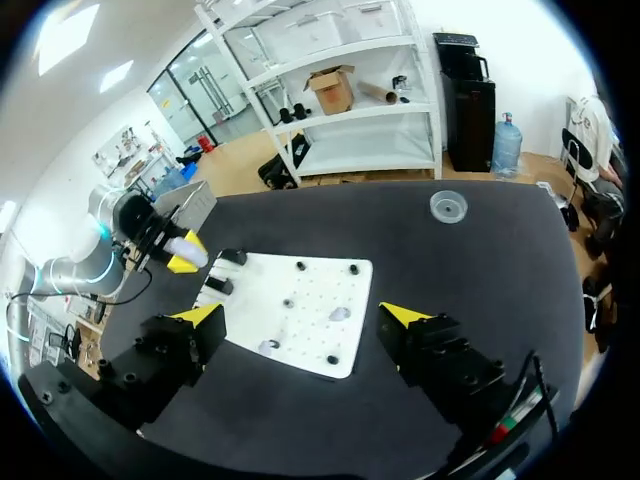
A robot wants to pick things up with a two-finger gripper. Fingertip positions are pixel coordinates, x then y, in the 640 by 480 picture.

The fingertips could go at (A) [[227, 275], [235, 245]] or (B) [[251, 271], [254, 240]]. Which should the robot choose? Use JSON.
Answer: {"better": "A", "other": "slips"}

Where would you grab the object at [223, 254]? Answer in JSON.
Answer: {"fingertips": [[233, 272], [238, 248]]}

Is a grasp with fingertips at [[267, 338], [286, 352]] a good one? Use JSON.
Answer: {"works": true}

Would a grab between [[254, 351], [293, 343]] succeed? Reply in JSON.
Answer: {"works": true}

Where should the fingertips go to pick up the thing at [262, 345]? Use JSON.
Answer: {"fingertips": [[272, 331], [273, 366]]}

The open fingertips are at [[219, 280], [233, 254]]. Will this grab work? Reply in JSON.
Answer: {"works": false, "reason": "finger_hits_object"}

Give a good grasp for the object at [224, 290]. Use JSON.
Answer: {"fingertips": [[207, 288], [244, 285]]}

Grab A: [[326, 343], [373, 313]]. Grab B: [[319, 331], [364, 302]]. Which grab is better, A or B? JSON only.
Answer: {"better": "B", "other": "misses"}

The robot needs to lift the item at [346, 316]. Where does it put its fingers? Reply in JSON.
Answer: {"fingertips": [[333, 309], [352, 323]]}

